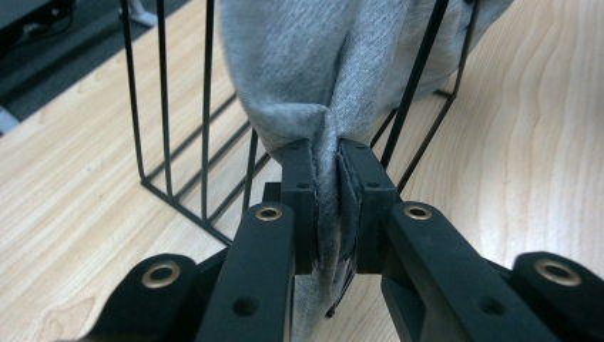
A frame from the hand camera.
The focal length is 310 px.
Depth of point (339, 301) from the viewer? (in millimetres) ~170 mm
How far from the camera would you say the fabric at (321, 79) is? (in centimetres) ~13 cm
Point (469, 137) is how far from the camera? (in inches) ~9 in
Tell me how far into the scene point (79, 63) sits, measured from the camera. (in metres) ~1.41 m
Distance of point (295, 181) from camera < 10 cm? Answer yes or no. yes
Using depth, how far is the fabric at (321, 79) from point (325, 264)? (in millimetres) ~72 mm
